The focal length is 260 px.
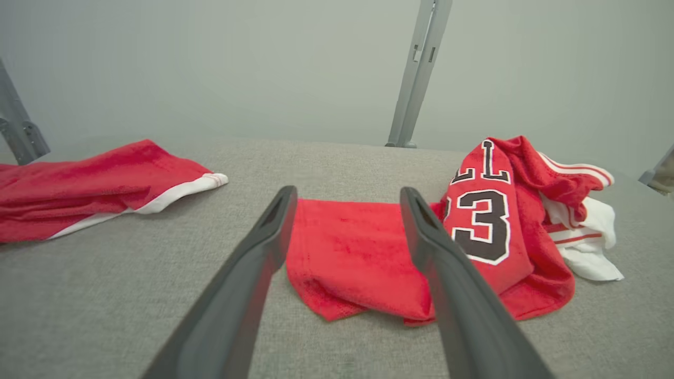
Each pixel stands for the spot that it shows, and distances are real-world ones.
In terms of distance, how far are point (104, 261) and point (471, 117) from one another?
834 mm

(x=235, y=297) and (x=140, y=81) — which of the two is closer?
(x=235, y=297)

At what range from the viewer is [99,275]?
191mm

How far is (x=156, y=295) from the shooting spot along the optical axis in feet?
0.606

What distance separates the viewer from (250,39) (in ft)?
1.904

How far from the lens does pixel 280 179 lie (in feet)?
1.030

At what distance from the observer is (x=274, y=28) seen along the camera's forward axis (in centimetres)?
57.3

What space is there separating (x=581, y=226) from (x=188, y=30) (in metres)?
0.754

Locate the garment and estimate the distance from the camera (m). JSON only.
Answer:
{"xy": [357, 257], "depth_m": 0.216}

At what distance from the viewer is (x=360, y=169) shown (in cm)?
35.9

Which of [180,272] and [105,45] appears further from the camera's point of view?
[105,45]

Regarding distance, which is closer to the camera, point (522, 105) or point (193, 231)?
point (193, 231)

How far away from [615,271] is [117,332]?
0.435 meters

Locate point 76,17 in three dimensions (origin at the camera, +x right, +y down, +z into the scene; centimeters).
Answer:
(-56.2, -35.5, 51.7)

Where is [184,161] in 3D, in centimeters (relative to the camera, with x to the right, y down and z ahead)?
(-17.2, -2.3, 29.0)

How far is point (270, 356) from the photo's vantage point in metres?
0.164

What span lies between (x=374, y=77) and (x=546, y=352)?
0.617 metres

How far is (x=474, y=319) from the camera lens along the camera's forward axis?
0.058 m
